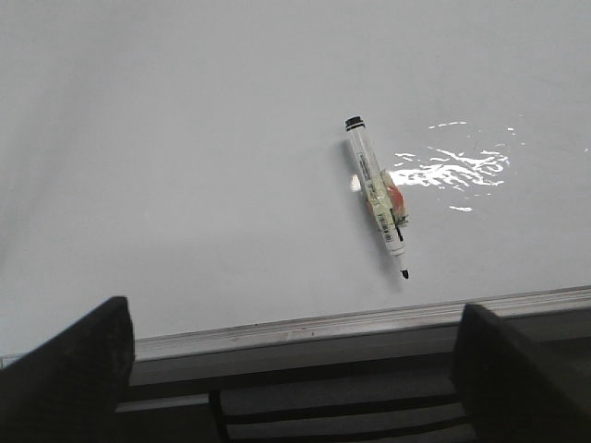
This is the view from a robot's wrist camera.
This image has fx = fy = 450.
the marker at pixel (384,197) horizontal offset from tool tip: 7 centimeters to the right
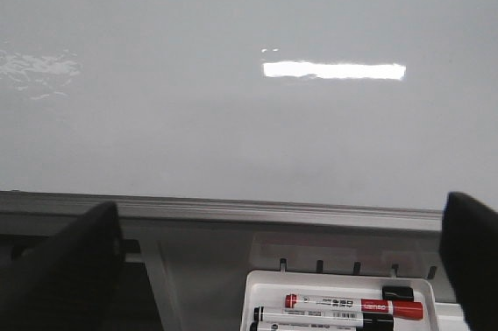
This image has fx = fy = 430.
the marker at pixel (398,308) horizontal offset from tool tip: 12 centimeters to the right
